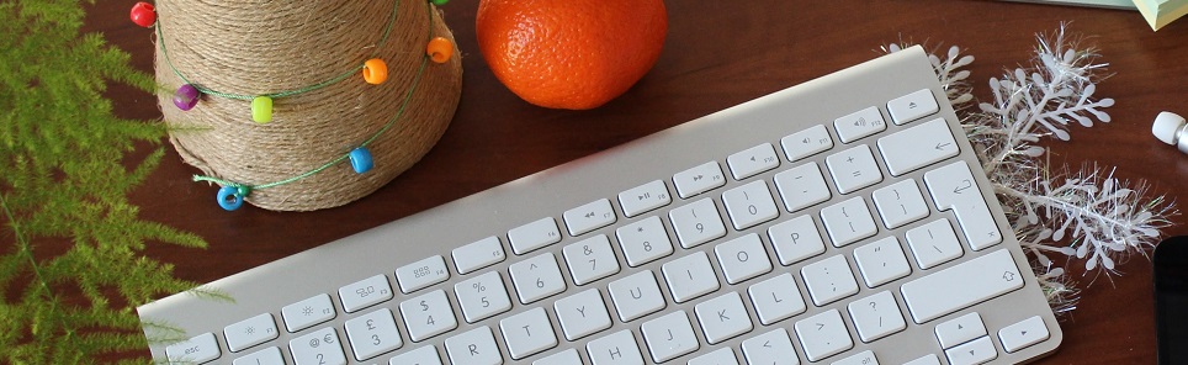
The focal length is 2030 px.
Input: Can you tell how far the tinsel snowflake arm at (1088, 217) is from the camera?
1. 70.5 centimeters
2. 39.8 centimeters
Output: 1. 70.5 centimeters
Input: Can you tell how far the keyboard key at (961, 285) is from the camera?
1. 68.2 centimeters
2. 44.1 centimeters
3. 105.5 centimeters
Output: 1. 68.2 centimeters
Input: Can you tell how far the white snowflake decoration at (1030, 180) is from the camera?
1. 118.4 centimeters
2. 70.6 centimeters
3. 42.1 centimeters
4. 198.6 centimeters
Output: 2. 70.6 centimeters
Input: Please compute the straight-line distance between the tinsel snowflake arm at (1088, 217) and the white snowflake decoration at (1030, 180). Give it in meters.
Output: 0.024 meters
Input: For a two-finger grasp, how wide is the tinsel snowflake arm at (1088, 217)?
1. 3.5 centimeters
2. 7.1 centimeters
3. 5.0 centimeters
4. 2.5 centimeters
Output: 1. 3.5 centimeters
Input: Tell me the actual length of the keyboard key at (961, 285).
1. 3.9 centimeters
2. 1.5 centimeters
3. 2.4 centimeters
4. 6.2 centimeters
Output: 1. 3.9 centimeters
